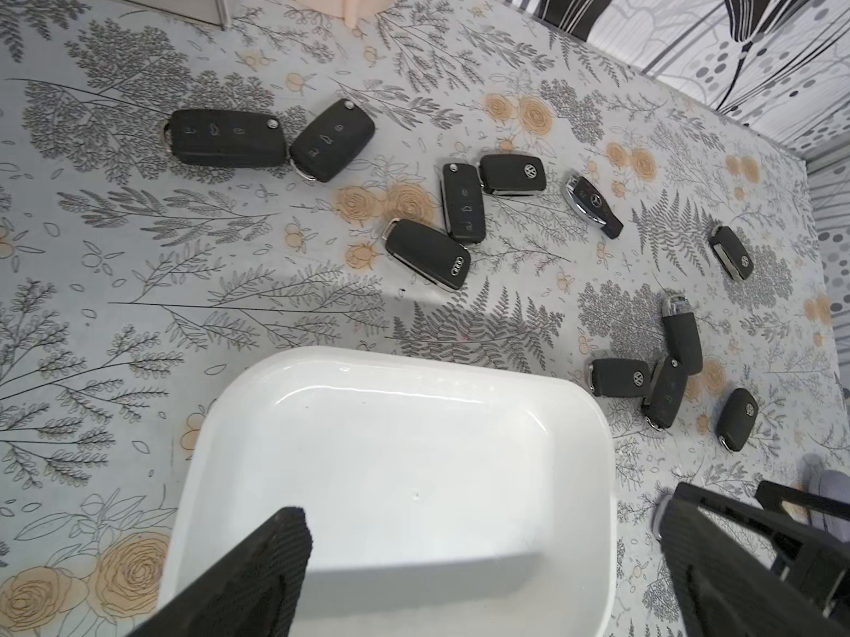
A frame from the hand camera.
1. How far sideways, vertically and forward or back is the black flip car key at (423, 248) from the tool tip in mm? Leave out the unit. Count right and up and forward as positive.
-42, 1, 209
